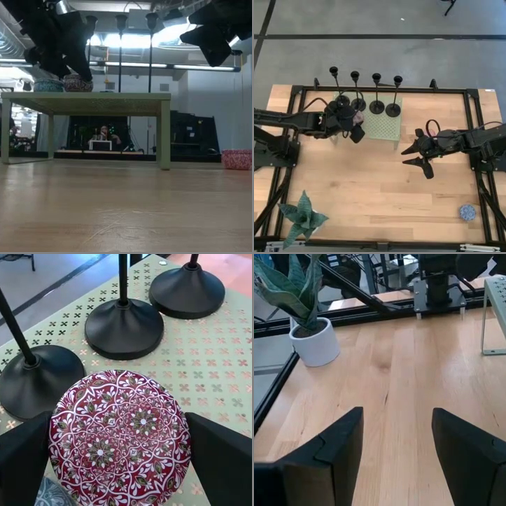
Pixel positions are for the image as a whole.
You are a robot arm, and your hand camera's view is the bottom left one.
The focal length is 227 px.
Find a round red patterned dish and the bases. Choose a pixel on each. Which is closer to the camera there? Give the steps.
Round red patterned dish: pixel (119, 439), depth ≈ 9.1 cm
Bases: pixel (124, 324), depth ≈ 18.0 cm
Depths: 9.1 < 18.0
Closer to the camera: round red patterned dish
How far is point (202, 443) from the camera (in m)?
0.089
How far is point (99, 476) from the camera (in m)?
0.088
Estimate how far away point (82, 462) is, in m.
0.089
